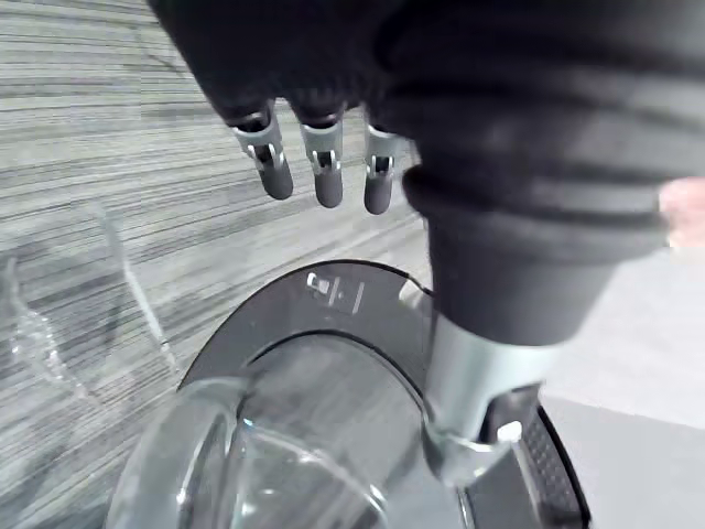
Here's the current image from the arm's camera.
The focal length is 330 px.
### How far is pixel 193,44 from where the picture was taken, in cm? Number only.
7.6

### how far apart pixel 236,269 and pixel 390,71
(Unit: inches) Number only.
24.8

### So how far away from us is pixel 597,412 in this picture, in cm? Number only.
107.9

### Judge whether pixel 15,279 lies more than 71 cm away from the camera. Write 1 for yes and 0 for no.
0

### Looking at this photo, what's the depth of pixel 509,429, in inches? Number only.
3.5

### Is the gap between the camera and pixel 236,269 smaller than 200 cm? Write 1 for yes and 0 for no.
1

